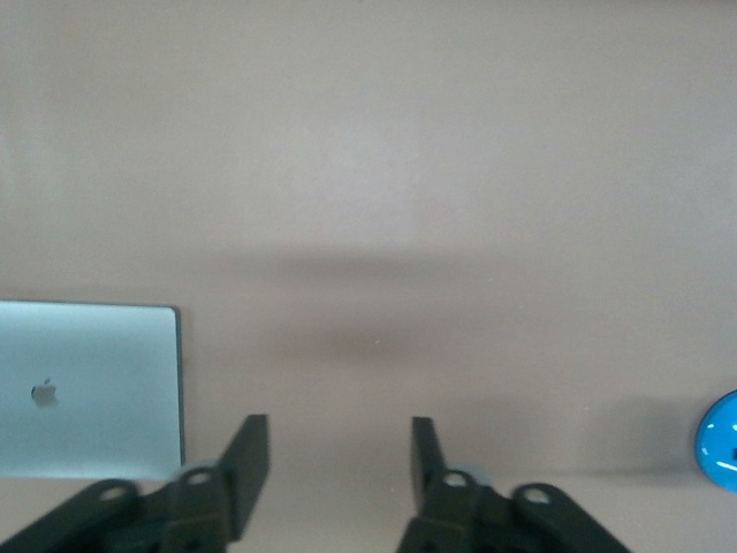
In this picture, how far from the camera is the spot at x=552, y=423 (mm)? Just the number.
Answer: 538
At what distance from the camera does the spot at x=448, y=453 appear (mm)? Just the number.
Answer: 540
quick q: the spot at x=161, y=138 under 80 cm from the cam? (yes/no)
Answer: Yes.
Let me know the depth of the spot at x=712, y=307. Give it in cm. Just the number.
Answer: 52.0
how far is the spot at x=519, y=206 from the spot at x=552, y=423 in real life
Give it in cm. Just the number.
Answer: 26.5
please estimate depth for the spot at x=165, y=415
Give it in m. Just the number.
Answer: 0.514
